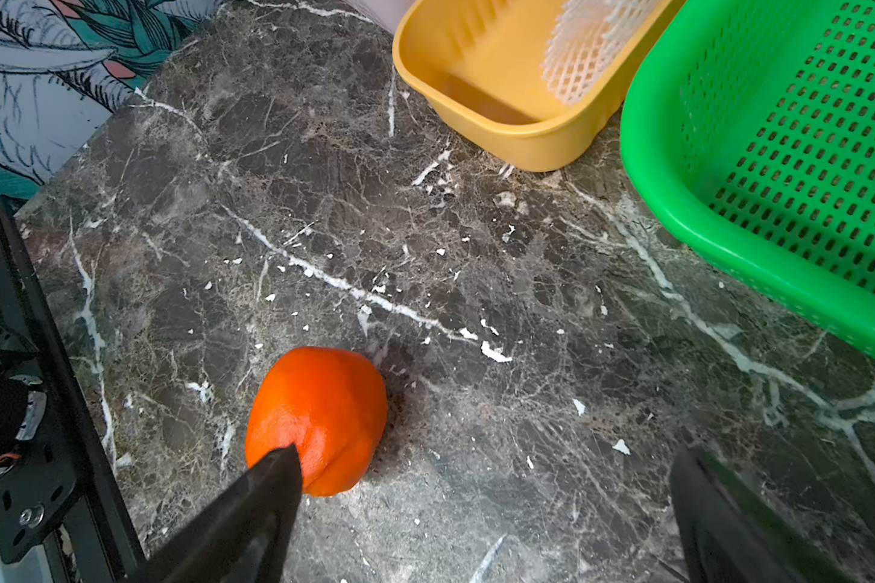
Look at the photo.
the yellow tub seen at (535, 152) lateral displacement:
3.2 cm to the right
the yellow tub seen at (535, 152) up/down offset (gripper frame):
1.8 cm up
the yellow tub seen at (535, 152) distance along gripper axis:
18.9 cm
